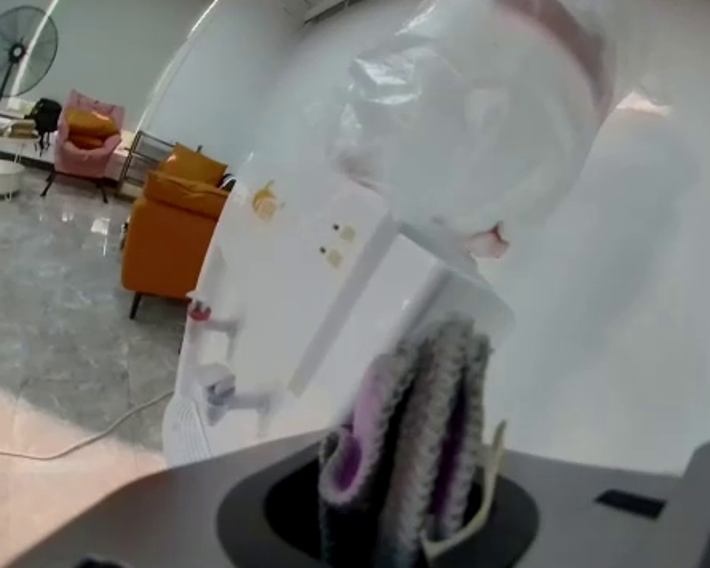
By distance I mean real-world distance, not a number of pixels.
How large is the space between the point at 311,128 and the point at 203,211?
0.825 m

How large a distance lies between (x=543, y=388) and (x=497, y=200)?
0.470 metres

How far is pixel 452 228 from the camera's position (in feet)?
0.679

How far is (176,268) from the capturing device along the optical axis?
0.974 metres

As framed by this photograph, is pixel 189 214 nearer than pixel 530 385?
No

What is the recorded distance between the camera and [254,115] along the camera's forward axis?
2.376m

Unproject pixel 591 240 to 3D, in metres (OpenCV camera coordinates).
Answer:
(0.521, -0.113, 0.396)

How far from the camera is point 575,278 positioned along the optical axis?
410mm

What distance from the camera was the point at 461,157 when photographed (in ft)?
0.596

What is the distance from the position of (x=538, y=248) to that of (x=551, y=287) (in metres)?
0.100

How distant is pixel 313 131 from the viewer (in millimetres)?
1316

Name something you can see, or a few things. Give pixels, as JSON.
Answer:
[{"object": "dispenser", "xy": [329, 300]}, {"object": "folded cloth", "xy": [417, 426]}]

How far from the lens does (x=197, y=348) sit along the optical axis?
32.6 centimetres

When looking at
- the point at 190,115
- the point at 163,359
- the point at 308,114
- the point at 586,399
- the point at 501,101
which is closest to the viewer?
the point at 501,101

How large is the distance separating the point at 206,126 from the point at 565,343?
3.412m

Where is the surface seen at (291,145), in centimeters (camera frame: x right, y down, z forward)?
(-42.1, -90.1, 146.3)

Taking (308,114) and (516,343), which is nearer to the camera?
(516,343)

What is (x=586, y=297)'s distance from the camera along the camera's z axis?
386mm
